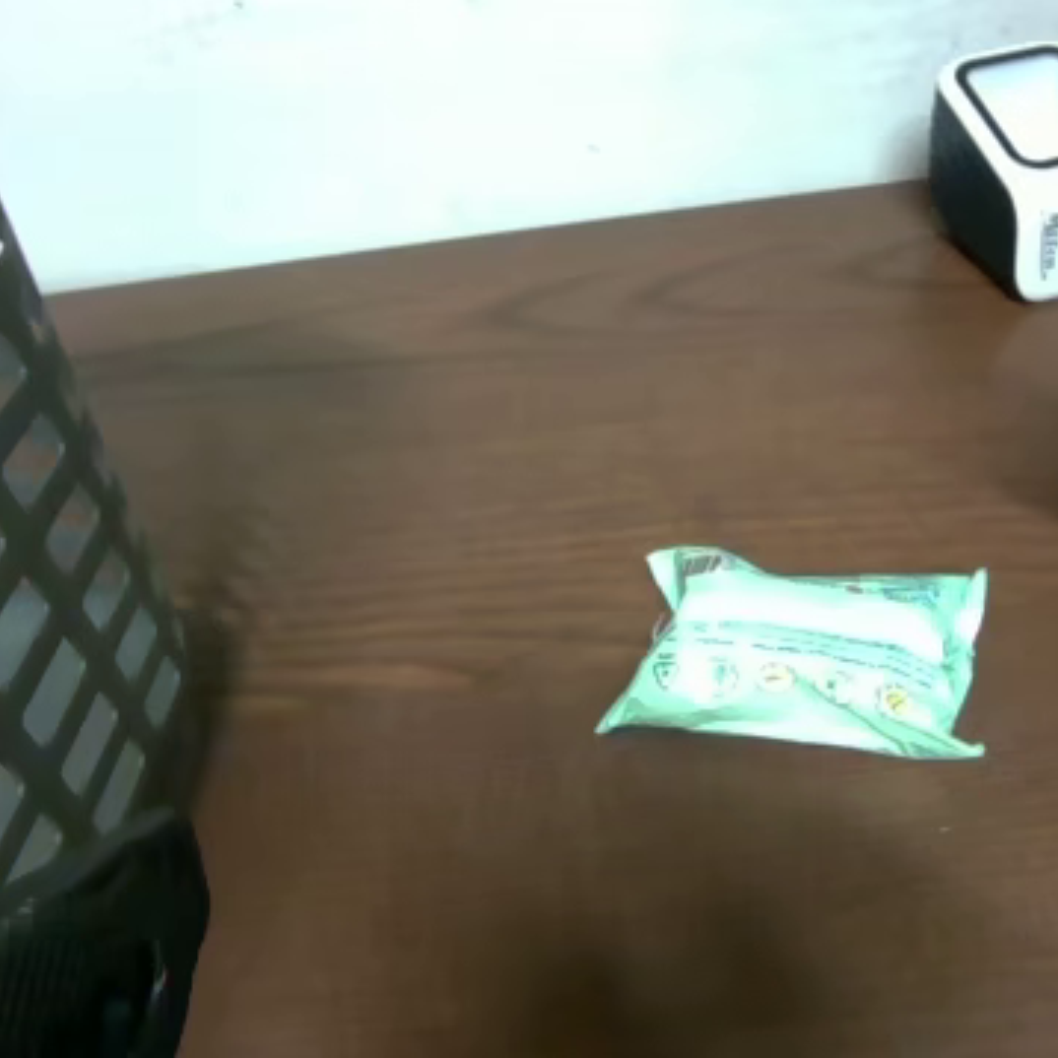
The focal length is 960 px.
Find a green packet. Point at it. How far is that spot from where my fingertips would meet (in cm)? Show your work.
Where the fingertips would meet: pixel (644, 867), depth ≈ 9.5 cm
Green packet: pixel (814, 660), depth ≈ 31.5 cm
Ahead = object depth - fingertip depth = 31.5 - 9.5 = 22.0 cm
Right of the fingertips ≈ 5.3 cm
Down from the fingertips ≈ 1.0 cm
Straight-line distance = √(ahead² + right² + down²) = √(22.0² + 5.3² + 1.0²) = 22.7 cm
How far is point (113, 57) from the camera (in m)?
0.512
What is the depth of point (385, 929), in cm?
28.5
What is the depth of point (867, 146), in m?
0.587
